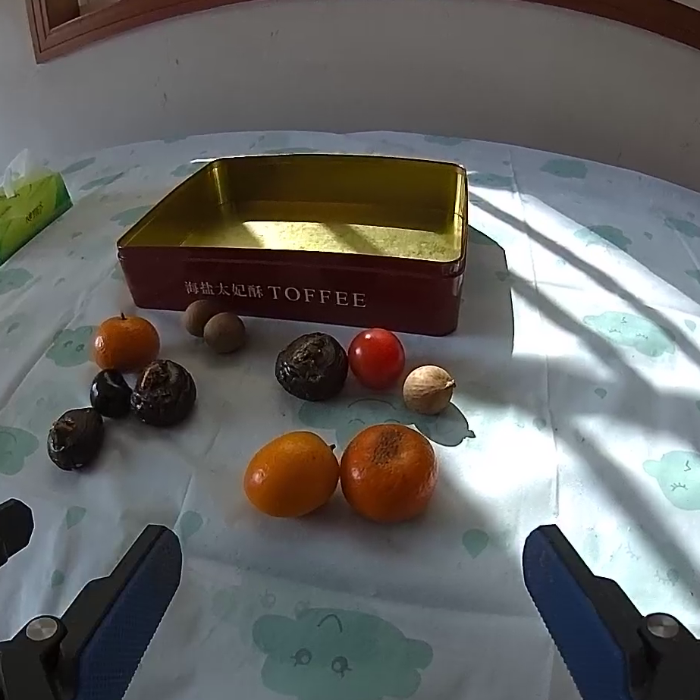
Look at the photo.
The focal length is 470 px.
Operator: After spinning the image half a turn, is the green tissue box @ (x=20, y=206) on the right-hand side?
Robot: Yes.
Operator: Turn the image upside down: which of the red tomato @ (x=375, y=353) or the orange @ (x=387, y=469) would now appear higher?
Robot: The orange.
